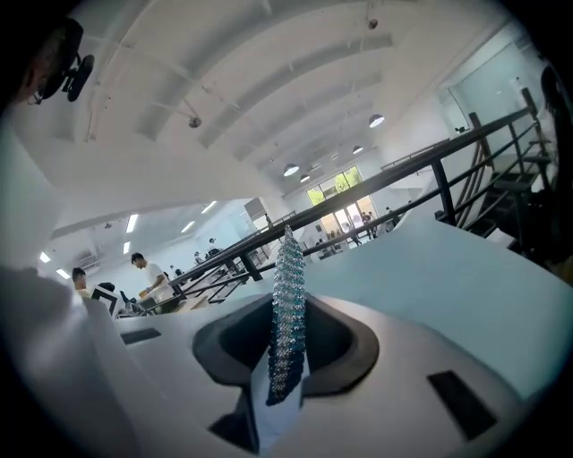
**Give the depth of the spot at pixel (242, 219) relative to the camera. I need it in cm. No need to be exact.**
Around 570 centimeters.

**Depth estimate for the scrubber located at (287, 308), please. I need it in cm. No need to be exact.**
Around 8 centimeters.

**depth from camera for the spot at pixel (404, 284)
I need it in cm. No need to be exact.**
Around 29 centimeters.

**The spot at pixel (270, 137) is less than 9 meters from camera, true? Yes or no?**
Yes.

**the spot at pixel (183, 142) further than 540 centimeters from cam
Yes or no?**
No.

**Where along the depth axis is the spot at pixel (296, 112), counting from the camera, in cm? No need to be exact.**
Around 339 centimeters.

